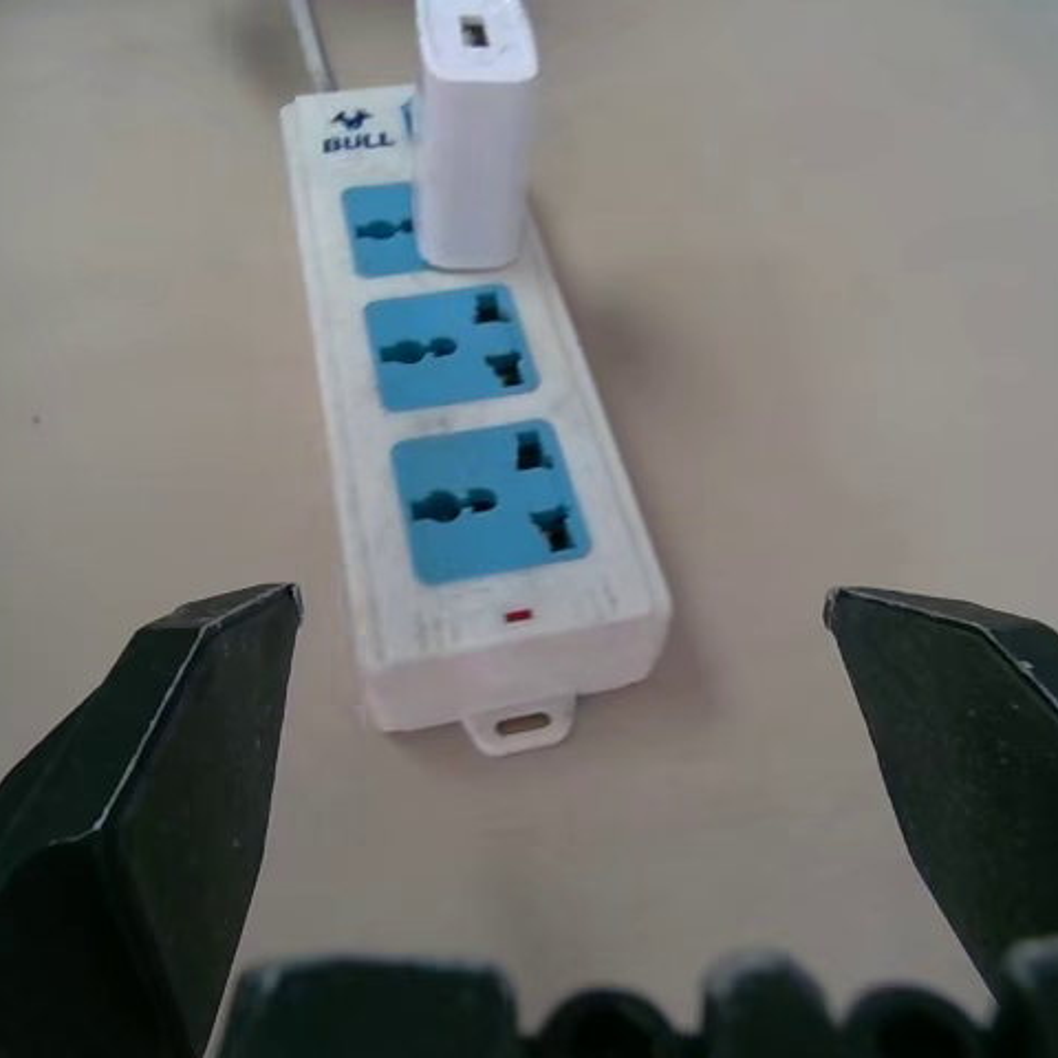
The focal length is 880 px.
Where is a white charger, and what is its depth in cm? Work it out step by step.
Position in the image: (470, 131)
Edge pixels: (415, 133), (527, 137)
Span in pixels = √((527 − 415)² + (137 − 133)²) = 112 px
Physical span ≈ 2.4 cm
Distance = focal length × physical span ÷ span in pixels = 880 × 2.4 ÷ 112 = 18.9 cm
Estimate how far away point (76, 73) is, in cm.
31.1
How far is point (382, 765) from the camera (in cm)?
17.7
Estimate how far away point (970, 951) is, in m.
0.078
